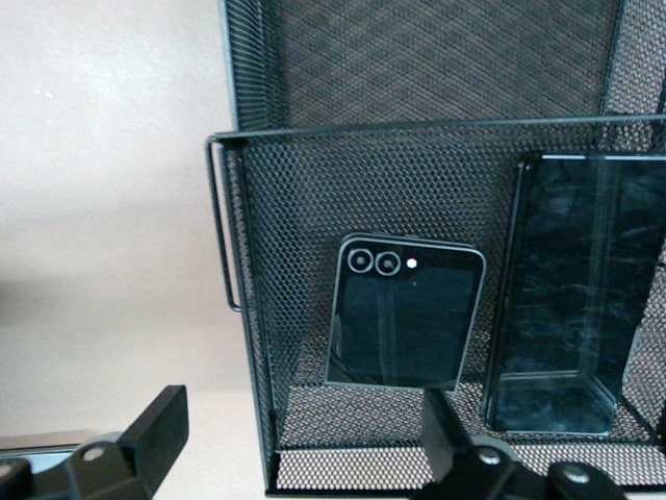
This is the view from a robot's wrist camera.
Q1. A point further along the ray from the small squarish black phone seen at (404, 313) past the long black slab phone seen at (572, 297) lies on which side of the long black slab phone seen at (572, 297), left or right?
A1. Right

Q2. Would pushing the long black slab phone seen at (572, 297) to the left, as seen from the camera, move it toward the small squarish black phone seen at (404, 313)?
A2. Yes

